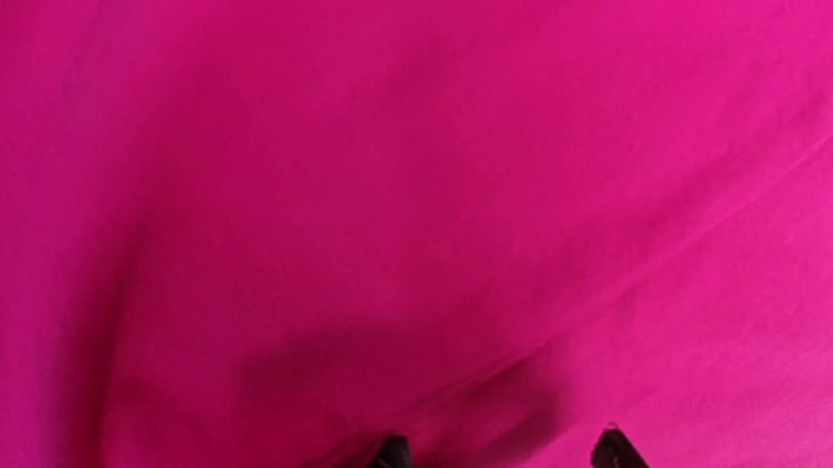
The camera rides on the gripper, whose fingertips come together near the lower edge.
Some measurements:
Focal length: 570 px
### Looking at the wrist feed, should the fingers be moved up or down to point at the garment near (482, 108)?
up

### For the garment near (482, 108), what's the left/right correction for the gripper (cm)? Digits only. Positive means left.
0.4

### How much more forward travel do the fingers need to be level with the garment near (482, 108) (cm)? Digits only.
1.9

